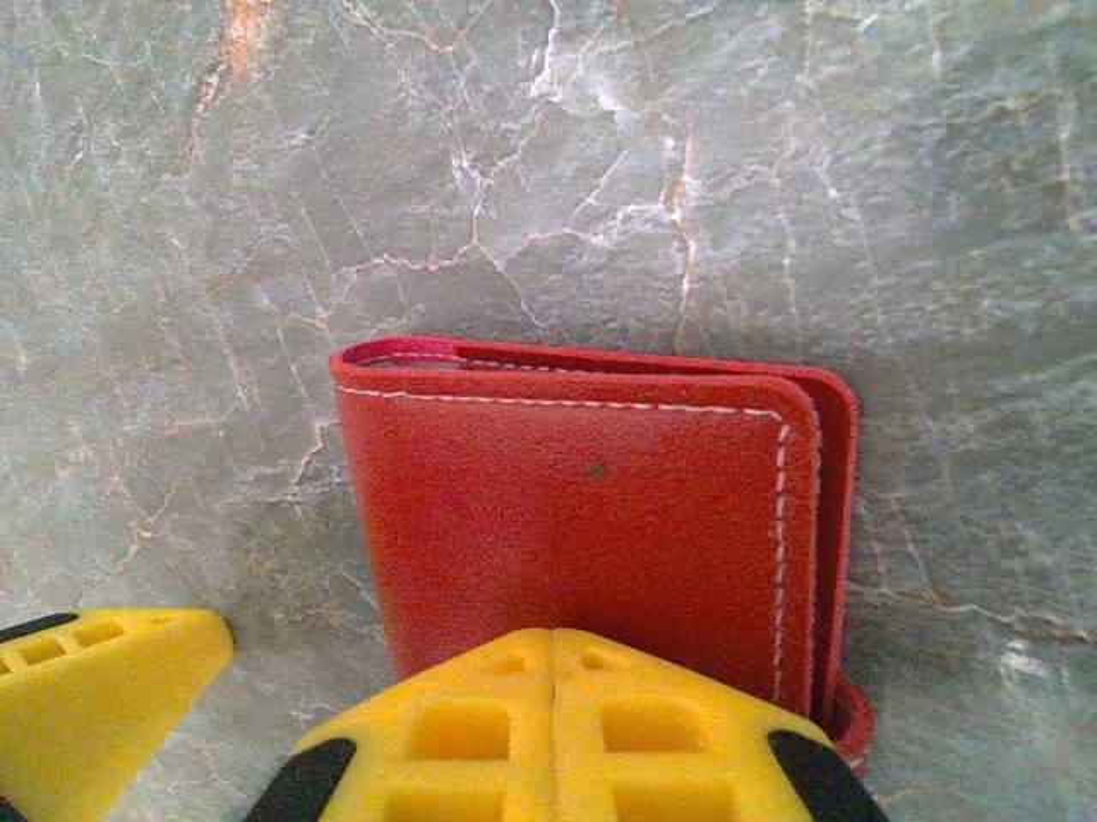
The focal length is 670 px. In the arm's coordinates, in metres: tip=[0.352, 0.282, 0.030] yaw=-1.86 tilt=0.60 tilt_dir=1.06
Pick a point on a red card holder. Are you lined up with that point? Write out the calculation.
Red card holder: pixel (583, 516)
Where the gripper would land, going straight down: (615, 599)
Offset right in the image ≈ 0.003 m
Offset up in the image ≈ 0.022 m
Image right, in the arm's axes = (cos(yaw), sin(yaw)) = (cos(-1.86), sin(-1.86)) = (-0.285, -0.958)
Image up, in the arm's axes = (-sin(yaw), cos(yaw)) = (0.958, -0.285)
Move = offset right · image right + offset up · image up = 0.003 · (-0.285, -0.958) + 0.022 · (0.958, -0.285) = (0.020, -0.009) m
Goal = tip + move = (0.352, 0.282) + (0.020, -0.009) = (0.372, 0.273) m
Distance to move = √(0.020² + (-0.009)²) = 0.022 m
Lined up (within 0.02 m)? 0.022 ≥ 0.02, so no
